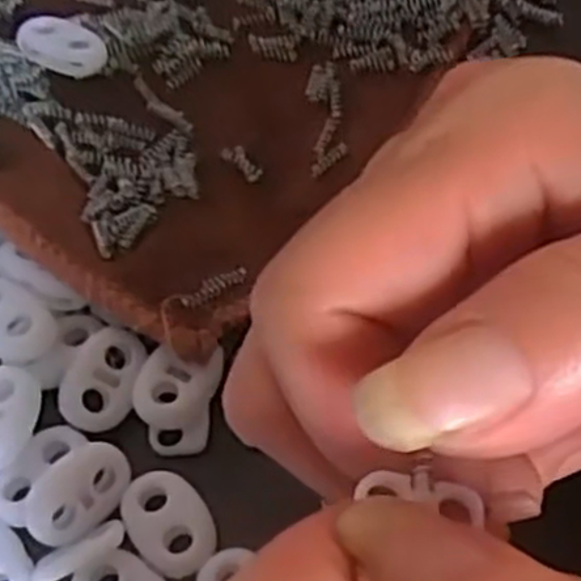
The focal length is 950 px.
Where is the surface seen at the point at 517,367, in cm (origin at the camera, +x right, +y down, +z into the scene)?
(2.9, 1.0, 11.8)

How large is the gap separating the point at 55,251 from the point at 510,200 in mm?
113

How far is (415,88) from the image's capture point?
0.816ft

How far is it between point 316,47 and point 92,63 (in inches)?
2.25

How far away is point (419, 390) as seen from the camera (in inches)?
4.62

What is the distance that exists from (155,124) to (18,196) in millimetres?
42

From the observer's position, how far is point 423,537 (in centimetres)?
11.6

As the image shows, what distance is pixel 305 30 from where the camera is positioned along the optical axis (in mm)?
261

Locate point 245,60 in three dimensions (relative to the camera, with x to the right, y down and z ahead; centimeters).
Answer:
(-1.1, -5.9, 25.7)

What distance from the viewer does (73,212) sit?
0.225 metres

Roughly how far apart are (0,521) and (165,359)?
0.148 feet

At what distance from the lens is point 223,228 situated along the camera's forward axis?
22.6cm

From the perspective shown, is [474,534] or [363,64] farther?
[363,64]

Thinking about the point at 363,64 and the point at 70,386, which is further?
the point at 363,64

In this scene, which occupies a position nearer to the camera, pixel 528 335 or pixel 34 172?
pixel 528 335

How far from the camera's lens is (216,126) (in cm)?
24.4

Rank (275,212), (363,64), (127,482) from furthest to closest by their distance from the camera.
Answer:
(363,64) > (275,212) > (127,482)

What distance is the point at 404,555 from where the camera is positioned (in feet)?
0.375

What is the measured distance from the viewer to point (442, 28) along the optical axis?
0.258 m

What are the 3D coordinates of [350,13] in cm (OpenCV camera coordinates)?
(1.6, -7.4, 26.3)

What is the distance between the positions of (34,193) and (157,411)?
61mm

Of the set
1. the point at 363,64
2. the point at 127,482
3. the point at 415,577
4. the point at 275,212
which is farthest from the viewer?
the point at 363,64

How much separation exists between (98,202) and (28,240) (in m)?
0.022
